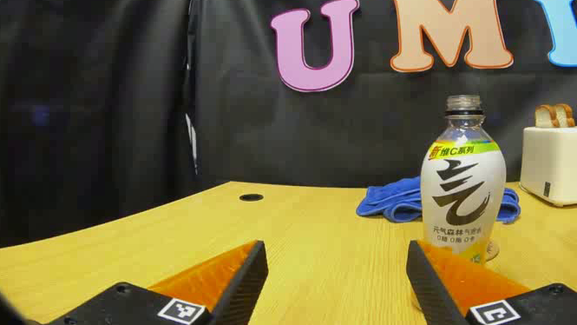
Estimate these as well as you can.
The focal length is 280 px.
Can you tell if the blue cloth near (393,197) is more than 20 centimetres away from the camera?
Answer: Yes
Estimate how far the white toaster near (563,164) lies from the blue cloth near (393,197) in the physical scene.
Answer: 32.8 centimetres
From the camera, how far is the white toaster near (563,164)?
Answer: 30.2 centimetres
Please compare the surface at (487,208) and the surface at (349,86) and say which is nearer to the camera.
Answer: The surface at (487,208)
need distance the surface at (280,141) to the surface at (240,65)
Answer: 28.6 centimetres
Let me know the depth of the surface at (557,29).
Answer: 40.2 centimetres
